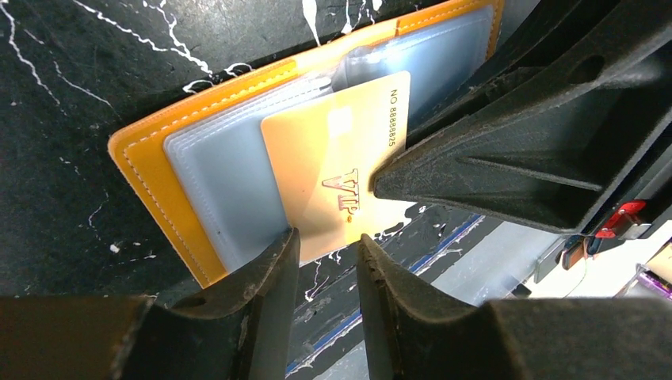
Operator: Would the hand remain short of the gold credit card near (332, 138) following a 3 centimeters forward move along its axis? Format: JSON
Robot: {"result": false}
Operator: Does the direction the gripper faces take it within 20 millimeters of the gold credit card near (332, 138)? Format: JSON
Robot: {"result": false}
